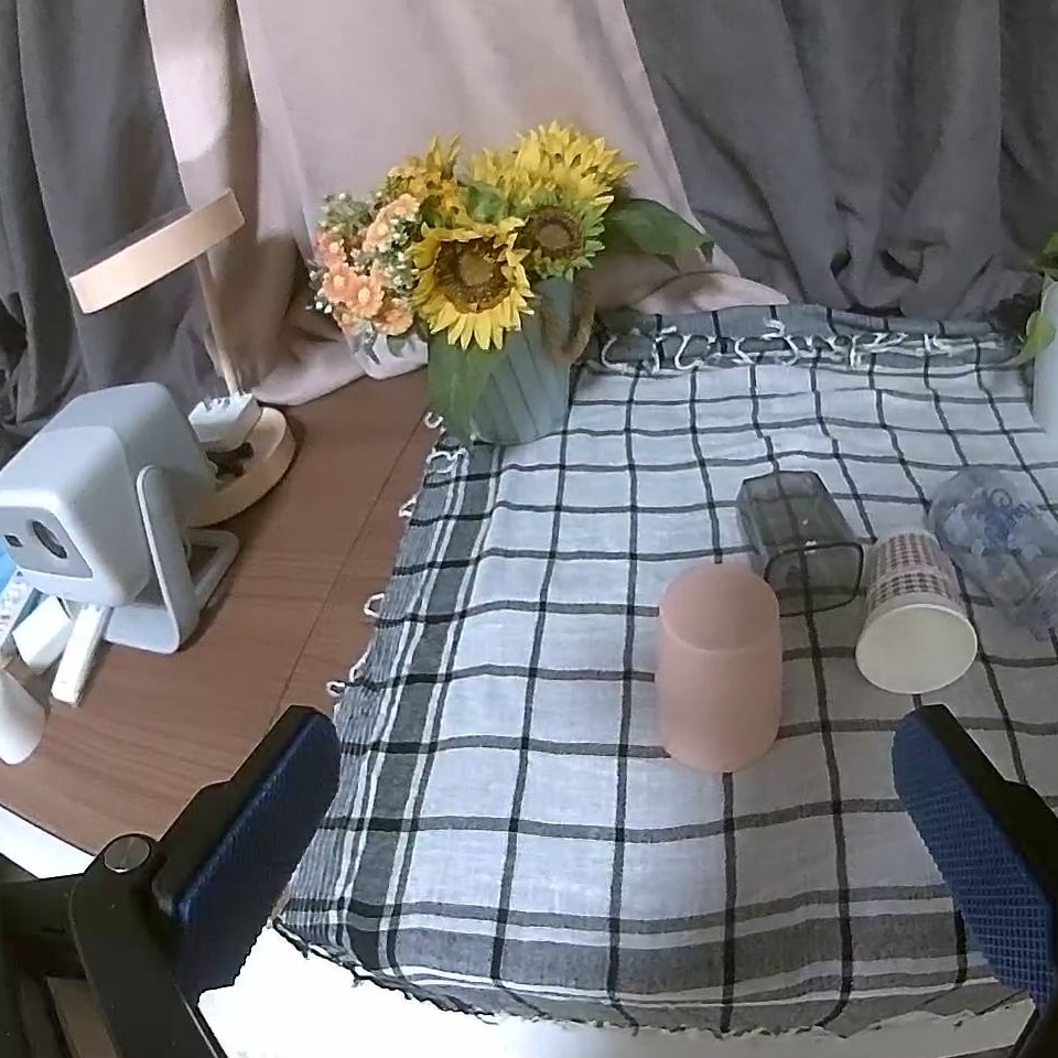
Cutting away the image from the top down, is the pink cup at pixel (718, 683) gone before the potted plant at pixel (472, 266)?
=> No.
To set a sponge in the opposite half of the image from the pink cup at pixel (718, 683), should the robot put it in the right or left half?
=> Left.
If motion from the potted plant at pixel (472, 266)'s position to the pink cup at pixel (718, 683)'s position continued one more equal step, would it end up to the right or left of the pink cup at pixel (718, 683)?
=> Right.
